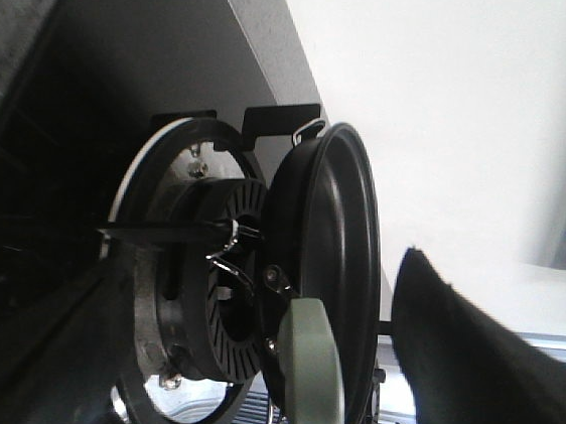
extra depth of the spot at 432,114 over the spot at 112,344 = 0.421 m
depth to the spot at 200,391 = 0.276 m
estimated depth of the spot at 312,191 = 0.206 m
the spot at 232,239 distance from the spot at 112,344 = 0.087 m
